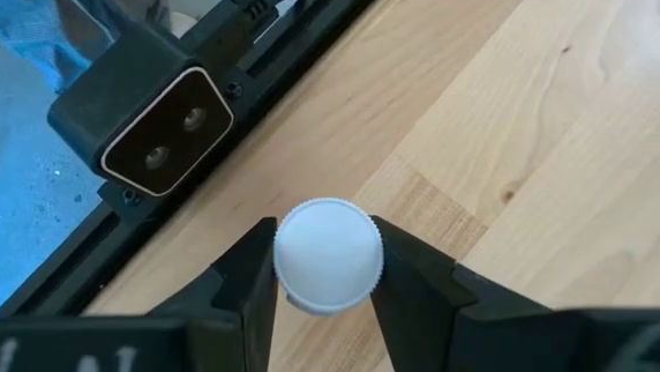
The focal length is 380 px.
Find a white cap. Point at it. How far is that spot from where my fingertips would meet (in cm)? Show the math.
Where the fingertips would meet: pixel (326, 238), depth: about 10.9 cm
White cap: pixel (328, 247), depth: about 9.0 cm
Forward = object depth - fingertip depth = 9.0 - 10.9 = -1.9 cm
Right of the fingertips: about -0.1 cm
Down from the fingertips: about -0.1 cm
Straight-line distance = sqrt(forward^2 + right^2 + down^2) = sqrt((-1.9)^2 + (-0.1)^2 + (-0.1)^2) = 1.9 cm
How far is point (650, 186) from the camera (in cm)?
14.0
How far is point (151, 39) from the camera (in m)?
0.116
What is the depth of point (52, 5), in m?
0.726
